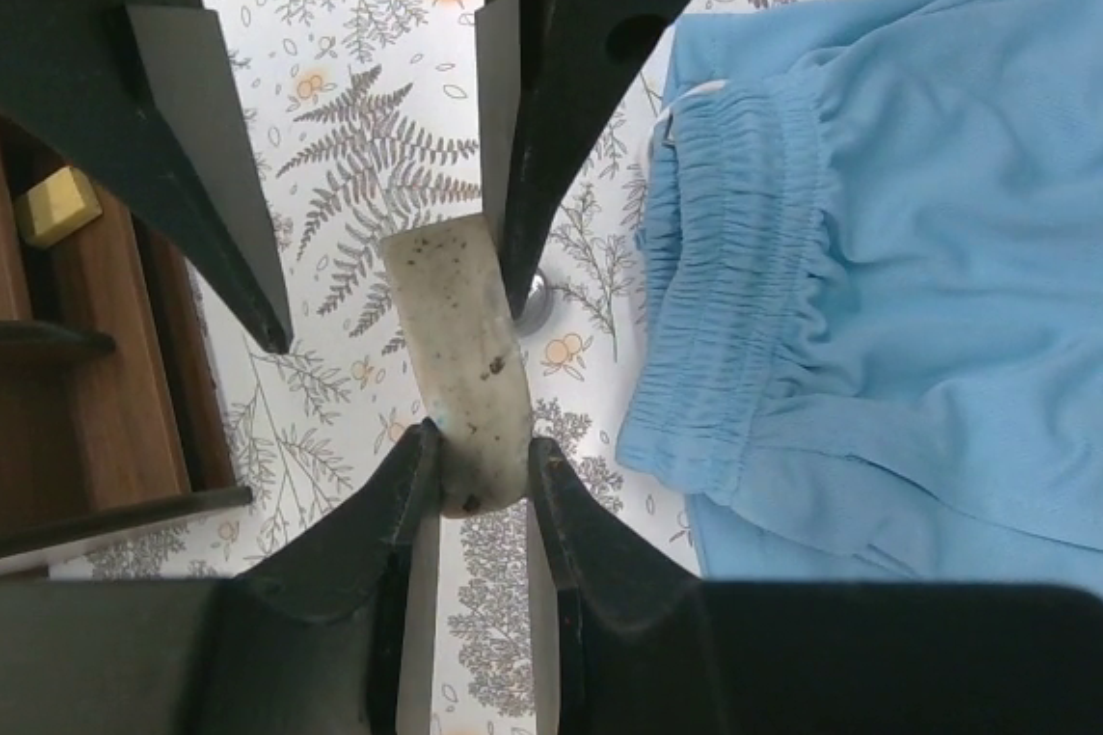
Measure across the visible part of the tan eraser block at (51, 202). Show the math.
Real size ~ 2.5 cm
Endpoints: (39, 183), (71, 233)
Size in pixels = sqrt((71 - 39)**2 + (233 - 183)**2) = 59 px
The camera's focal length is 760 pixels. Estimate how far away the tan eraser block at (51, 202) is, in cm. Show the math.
Distance from the camera = focal length * real size / size in pixels = 760 * 2.5 / 59 = 32.2 cm
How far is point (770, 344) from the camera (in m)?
0.266
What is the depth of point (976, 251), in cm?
27.0
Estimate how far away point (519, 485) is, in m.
0.143
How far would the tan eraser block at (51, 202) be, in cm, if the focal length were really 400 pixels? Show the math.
Distance from the camera = focal length * real size / size in pixels = 400 * 2.5 / 59 = 16.9 cm
